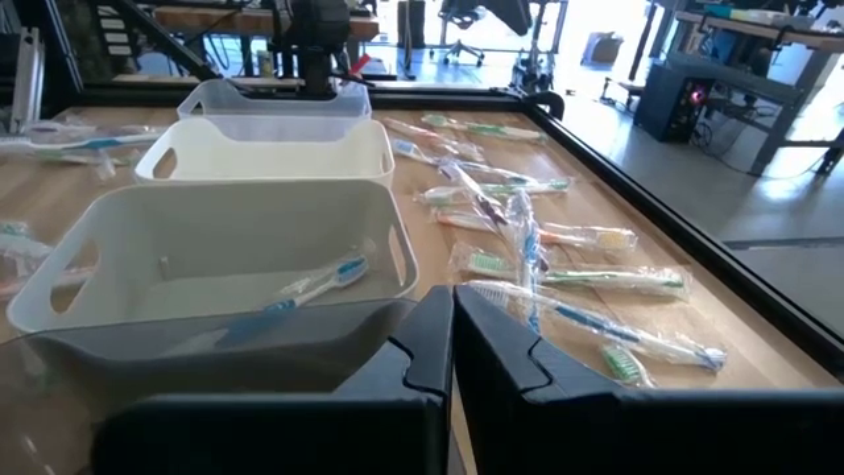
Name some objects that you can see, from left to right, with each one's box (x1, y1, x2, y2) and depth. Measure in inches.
1. translucent gray plastic bin: [0, 300, 417, 475]; 7.7 in
2. white plastic bin: [8, 181, 418, 334]; 12.8 in
3. white plastic bin: [135, 117, 394, 187]; 16.1 in
4. white plastic bin: [177, 79, 372, 141]; 16.8 in
5. wrapped toothbrush: [258, 251, 371, 311]; 13.3 in
6. wrapped toothbrush: [382, 117, 484, 162]; 23.1 in
7. wrapped toothbrush: [390, 139, 570, 187]; 22.9 in
8. wrapped toothbrush: [418, 181, 570, 207]; 18.3 in
9. wrapped toothbrush: [422, 115, 546, 141]; 27.4 in
10. wrapped toothbrush: [439, 161, 520, 251]; 17.3 in
11. wrapped toothbrush: [448, 243, 692, 300]; 14.5 in
12. wrapped toothbrush: [468, 281, 727, 372]; 11.9 in
13. wrapped toothbrush: [506, 190, 541, 334]; 16.3 in
14. wrapped toothbrush: [541, 223, 638, 252]; 16.4 in
15. wrapped toothbrush: [601, 343, 657, 388]; 11.3 in
16. black computer tower: [634, 63, 713, 142]; 125.5 in

